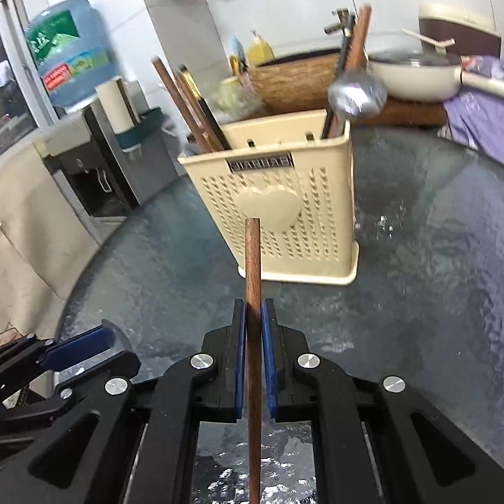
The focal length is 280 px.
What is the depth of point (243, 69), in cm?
99.2
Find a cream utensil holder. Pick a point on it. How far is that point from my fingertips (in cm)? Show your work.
Where the fingertips would meet: pixel (253, 311), depth ≈ 12.9 cm
Cream utensil holder: pixel (293, 182), depth ≈ 20.9 cm
Ahead = object depth - fingertip depth = 20.9 - 12.9 = 8.0 cm
Right of the fingertips ≈ 3.1 cm
Down from the fingertips ≈ -7.6 cm
Straight-line distance = sqrt(ahead^2 + right^2 + down^2) = sqrt(8.0^2 + 3.1^2 + (-7.6)^2) = 11.5 cm
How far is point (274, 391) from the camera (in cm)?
7.2
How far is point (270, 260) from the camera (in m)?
0.289
